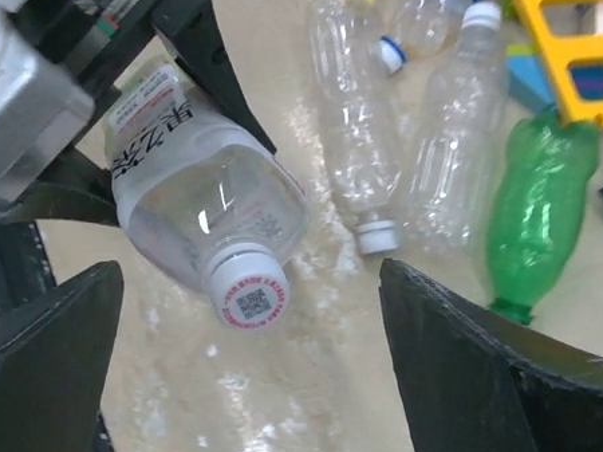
**Question:** Considering only width, is the white bottle cap at column 378, row 235 narrow enough to pass between fingers opened to 4.5 cm? Return JSON.
**Answer:** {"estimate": true}

**Question:** Given that the green bottle won't move, must the white bottle cap at column 378, row 235 go left or right to reach it? Return JSON.
**Answer:** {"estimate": "right"}

**Question:** Image question: is the green bottle up or down from the white bottle cap at column 378, row 235? Return JSON.
**Answer:** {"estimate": "up"}

